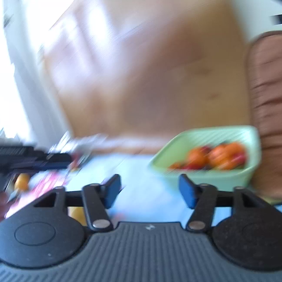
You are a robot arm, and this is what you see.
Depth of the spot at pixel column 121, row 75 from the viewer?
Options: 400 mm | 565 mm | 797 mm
400 mm
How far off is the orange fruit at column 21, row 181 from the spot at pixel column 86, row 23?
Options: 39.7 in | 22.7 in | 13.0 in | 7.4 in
22.7 in
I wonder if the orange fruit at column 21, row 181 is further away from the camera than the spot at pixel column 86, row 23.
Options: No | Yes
Yes
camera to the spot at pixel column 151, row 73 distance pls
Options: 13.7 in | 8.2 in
13.7 in
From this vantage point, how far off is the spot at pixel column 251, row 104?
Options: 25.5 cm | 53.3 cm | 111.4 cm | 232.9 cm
25.5 cm
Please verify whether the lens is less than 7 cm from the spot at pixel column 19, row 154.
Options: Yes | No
No
